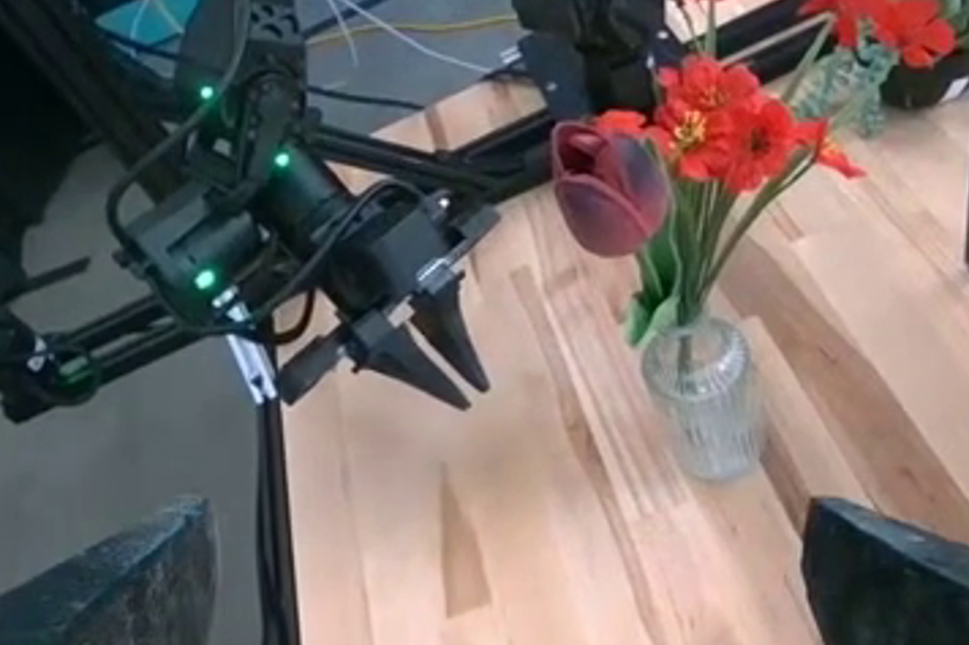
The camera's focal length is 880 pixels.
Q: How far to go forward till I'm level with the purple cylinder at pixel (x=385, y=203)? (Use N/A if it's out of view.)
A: N/A
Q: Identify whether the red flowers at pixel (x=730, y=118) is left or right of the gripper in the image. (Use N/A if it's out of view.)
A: right
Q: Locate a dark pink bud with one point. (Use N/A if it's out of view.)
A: (x=605, y=183)
